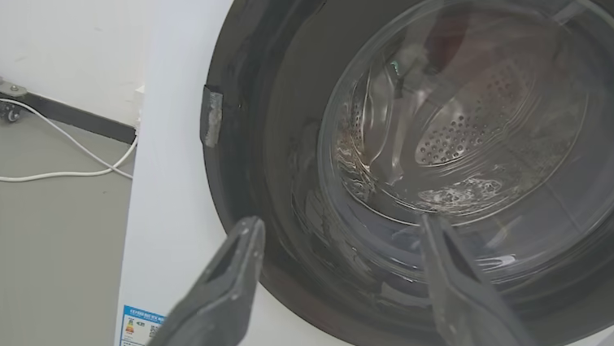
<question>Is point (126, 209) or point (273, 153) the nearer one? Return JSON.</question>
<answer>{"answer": "point (273, 153)"}</answer>
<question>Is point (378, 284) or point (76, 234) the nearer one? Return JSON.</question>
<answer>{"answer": "point (378, 284)"}</answer>
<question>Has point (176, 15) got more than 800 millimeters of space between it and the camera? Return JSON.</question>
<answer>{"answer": false}</answer>
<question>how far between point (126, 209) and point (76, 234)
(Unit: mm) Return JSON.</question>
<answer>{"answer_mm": 119}</answer>
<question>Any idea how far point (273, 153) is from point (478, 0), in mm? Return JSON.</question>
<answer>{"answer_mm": 210}</answer>
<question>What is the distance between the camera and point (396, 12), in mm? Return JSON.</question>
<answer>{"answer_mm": 311}</answer>
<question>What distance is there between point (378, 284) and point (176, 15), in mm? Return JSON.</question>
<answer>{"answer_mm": 325}</answer>
